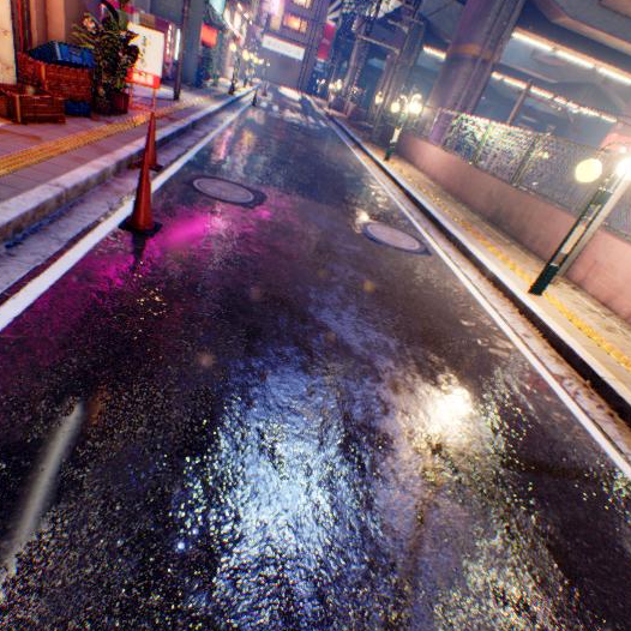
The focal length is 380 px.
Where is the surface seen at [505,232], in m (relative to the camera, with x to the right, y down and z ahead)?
(4.68, -2.06, 9.73)

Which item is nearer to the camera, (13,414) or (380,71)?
(13,414)

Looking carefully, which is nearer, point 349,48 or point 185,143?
point 185,143

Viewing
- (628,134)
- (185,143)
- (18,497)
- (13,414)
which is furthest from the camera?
(628,134)

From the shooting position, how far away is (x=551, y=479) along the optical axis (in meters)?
3.05

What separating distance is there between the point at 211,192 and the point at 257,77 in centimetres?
6104

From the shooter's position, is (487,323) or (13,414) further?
(487,323)

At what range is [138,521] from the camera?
6.01 ft

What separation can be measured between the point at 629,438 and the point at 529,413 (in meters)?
1.07

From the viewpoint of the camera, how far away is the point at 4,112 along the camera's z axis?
5.59m

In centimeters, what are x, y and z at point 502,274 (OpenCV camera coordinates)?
(319, -71, 675)

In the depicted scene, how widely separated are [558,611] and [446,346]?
255cm

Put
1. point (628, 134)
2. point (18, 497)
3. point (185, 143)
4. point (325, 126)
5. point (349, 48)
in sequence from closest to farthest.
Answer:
1. point (18, 497)
2. point (185, 143)
3. point (325, 126)
4. point (628, 134)
5. point (349, 48)

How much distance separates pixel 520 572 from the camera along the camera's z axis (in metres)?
2.28

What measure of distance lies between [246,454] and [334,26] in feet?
228

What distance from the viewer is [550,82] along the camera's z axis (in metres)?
31.2

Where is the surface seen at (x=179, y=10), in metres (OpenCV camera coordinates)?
(-6.03, -13.46, 16.75)

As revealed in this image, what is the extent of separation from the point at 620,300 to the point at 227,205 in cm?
659

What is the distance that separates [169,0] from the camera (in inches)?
651

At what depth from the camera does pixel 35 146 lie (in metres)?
5.05

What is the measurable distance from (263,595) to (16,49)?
8.99 metres

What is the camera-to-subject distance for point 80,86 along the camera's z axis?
705 cm

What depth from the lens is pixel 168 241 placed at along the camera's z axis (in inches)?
173
